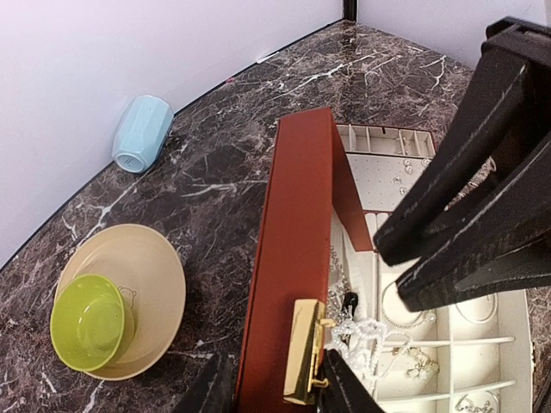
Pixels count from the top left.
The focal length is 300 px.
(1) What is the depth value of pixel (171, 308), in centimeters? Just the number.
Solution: 31
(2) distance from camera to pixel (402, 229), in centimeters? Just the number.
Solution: 8
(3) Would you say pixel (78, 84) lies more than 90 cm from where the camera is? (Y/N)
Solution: N
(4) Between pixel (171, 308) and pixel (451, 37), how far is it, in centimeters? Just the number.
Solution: 82
